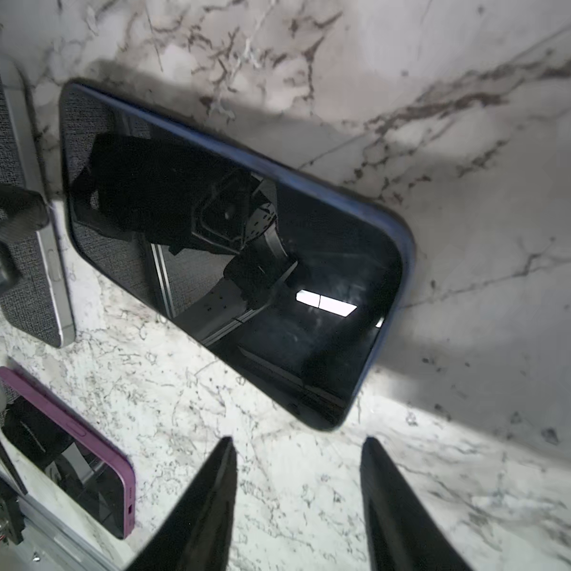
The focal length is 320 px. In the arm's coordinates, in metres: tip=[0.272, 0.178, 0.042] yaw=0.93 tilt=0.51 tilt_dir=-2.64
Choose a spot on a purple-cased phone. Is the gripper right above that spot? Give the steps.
Purple-cased phone: pixel (25, 385)
Going straight down, the gripper lands at: (325, 409)
Error right in the picture ≈ -0.237 m
Error up in the picture ≈ -0.062 m, after correcting for the viewing angle (in raw pixels, the point is above the landing spot)
Picture right, in the arm's axes = (cos(yaw), sin(yaw)) = (cos(0.93), sin(0.93)) = (0.598, 0.802)
Picture up, in the arm's axes = (-sin(yaw), cos(yaw)) = (-0.802, 0.598)
Move = error right * picture right + error up * picture up = -0.237 * (0.598, 0.802) + (-0.062) * (-0.802, 0.598) = (-0.092, -0.227) m
Target = tip + move = (0.272, 0.178) + (-0.092, -0.227) = (0.180, -0.049) m
Length of the move = sqrt((-0.092)^2 + (-0.227)^2) = 0.245 m
Lined up (within 0.02 m)? 0.245 >= 0.02, so no
